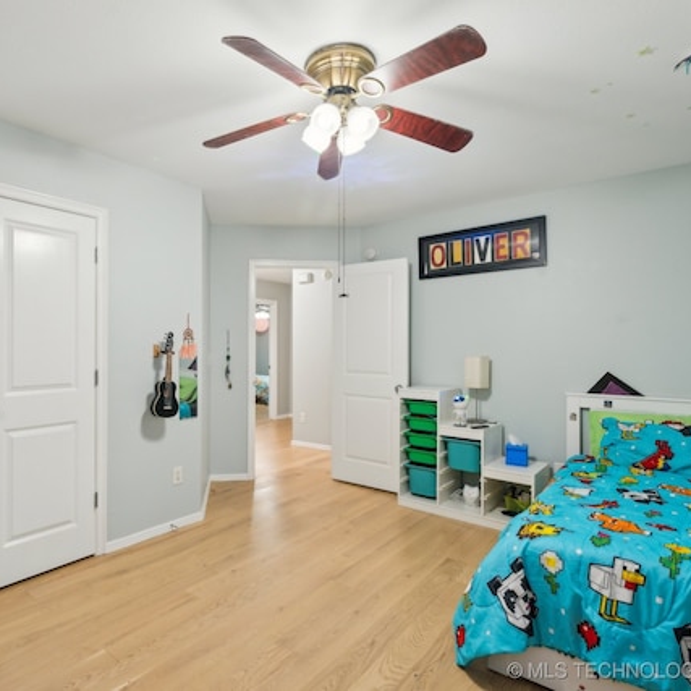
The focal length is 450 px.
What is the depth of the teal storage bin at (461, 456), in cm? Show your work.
Edges: (463, 439), (463, 472)
Real span ~ 25.2 cm
Apparent span = 472 - 439 = 33 px
Depth = focal length * real span / apparent span = 450 * 25.2 / 33 = 343.6 cm
